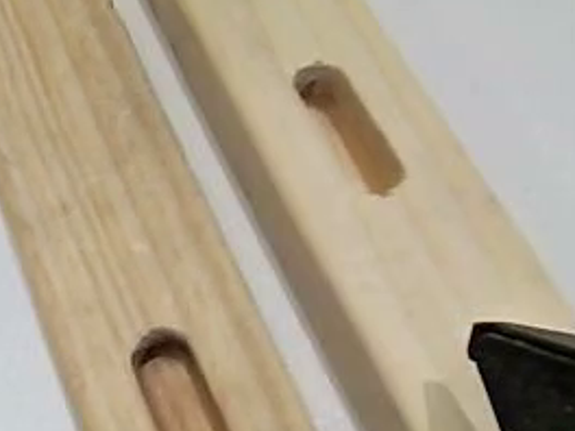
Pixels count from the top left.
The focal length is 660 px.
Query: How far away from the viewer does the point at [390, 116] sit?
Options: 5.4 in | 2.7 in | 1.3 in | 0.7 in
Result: 5.4 in
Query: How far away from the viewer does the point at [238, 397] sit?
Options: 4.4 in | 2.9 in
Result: 4.4 in
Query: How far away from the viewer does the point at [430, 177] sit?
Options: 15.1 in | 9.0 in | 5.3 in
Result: 5.3 in
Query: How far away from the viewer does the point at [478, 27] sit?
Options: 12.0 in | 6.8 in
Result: 6.8 in
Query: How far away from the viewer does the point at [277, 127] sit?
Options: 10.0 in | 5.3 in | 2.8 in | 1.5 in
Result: 5.3 in
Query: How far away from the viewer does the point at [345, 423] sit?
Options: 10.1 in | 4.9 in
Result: 4.9 in
